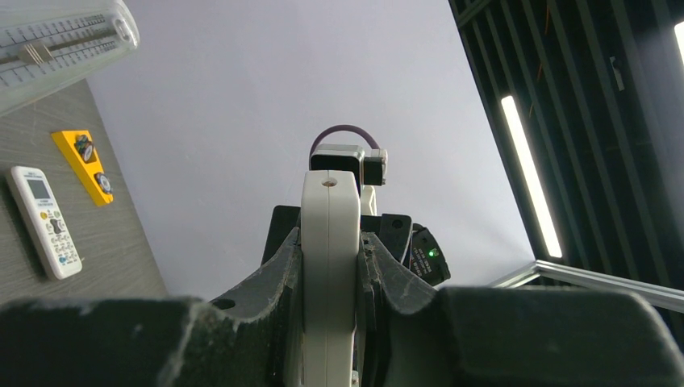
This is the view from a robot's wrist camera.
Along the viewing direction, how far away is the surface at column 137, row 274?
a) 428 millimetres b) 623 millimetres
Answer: b
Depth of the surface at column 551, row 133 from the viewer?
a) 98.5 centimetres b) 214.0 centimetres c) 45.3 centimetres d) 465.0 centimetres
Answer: b
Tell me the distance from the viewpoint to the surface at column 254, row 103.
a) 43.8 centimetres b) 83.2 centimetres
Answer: b
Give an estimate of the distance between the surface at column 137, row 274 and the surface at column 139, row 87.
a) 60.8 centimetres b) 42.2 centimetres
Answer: b
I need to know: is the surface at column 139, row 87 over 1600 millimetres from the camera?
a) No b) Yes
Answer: a
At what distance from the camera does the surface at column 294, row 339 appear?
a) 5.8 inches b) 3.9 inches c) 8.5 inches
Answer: b
